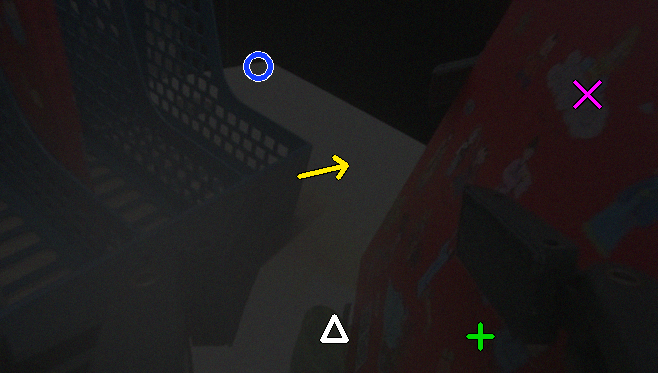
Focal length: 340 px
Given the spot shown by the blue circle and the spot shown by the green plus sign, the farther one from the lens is the spot shown by the blue circle.
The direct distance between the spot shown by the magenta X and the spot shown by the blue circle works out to 629 millimeters.
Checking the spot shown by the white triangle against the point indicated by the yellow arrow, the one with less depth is the spot shown by the white triangle.
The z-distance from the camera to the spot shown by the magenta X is 106 millimeters.
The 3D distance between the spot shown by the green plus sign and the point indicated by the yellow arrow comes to 377 millimeters.
